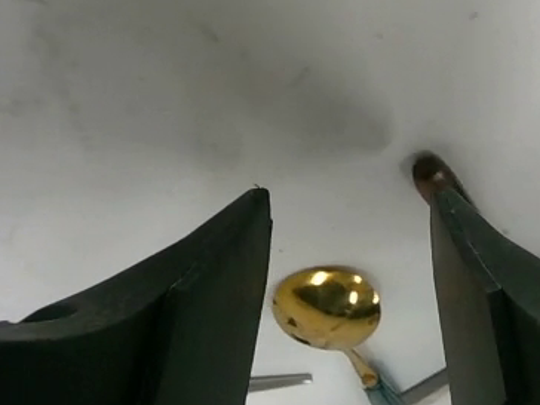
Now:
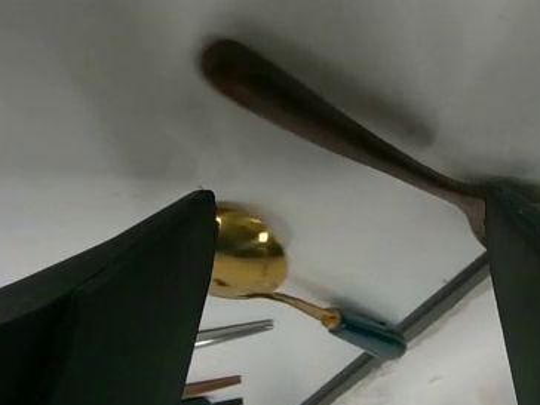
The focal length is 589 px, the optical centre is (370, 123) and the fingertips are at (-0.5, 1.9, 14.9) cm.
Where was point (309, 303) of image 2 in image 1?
[363, 361]
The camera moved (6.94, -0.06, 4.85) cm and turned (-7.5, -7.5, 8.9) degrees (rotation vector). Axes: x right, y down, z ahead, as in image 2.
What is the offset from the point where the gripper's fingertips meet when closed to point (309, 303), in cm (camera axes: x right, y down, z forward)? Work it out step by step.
Same point in image 1: (363, 361)
Lens distortion: small
With the camera's turn undone = (363, 361) rotated by (7.5, 7.5, -8.9) degrees = (469, 270)
Disparity in x = 469 - 309 = 160 px
Pixels from centre = 469 - 370 = 99 px
Depth = (focal length · move right - pixels from centre · move ahead) / disparity = (589 · 6.94 - 99 · 4.85) / 160 = (4087.66 - 480.15) / 160 = 3607.51 / 160 = 22.5 cm
Right of the camera = (x - centre x) · depth / focal length = (309 - 370) · 22.5 / 589 = -2.3 cm
Down from the camera = (y - centre y) · depth / focal length = (303 - 123) · 22.5 / 589 = 6.9 cm
From the fingertips = (right, down, depth) - fingertips = (-2.3, 6.9, 22.5) - (-0.5, 1.9, 14.9) = (-1.8, 5.0, 7.6) cm
Between the fingers? no
